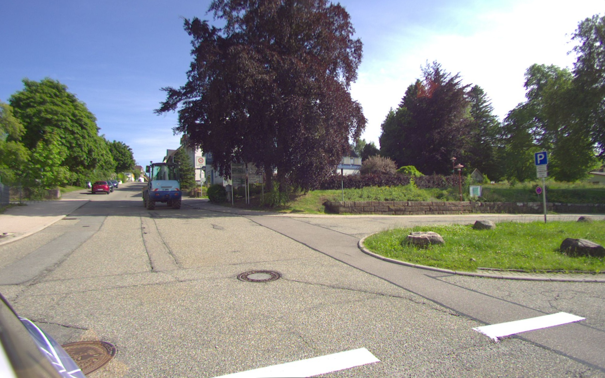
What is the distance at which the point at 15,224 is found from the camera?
10.4m

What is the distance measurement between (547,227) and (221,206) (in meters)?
15.4

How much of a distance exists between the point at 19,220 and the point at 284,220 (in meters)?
9.49

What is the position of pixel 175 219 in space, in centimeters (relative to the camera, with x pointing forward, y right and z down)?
(1314, -509, 127)

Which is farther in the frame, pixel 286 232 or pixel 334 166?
pixel 334 166

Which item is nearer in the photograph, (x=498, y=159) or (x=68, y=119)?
(x=68, y=119)

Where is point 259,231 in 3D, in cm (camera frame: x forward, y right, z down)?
(995, -121, 135)

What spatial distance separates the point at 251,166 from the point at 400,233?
1339cm

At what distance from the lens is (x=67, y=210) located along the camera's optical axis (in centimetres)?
1485

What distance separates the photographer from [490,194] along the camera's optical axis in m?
25.5

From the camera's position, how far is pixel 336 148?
742 inches

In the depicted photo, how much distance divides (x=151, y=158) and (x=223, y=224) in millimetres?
9286

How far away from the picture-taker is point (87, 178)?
55.3 meters

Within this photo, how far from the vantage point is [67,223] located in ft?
36.5

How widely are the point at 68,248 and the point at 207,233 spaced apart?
348 cm

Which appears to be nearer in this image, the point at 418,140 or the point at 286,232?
the point at 286,232

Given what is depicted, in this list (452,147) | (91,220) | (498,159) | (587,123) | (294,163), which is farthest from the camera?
(498,159)

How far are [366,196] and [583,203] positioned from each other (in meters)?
24.5

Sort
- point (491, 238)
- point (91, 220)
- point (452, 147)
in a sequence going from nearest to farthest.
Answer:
point (491, 238) → point (91, 220) → point (452, 147)

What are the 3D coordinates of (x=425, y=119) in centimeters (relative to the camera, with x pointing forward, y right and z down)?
(6355, 2589, -1341)

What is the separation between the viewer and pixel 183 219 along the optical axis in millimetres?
13016

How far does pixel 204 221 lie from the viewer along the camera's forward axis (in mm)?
12269

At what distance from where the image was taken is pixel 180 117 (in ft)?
67.9
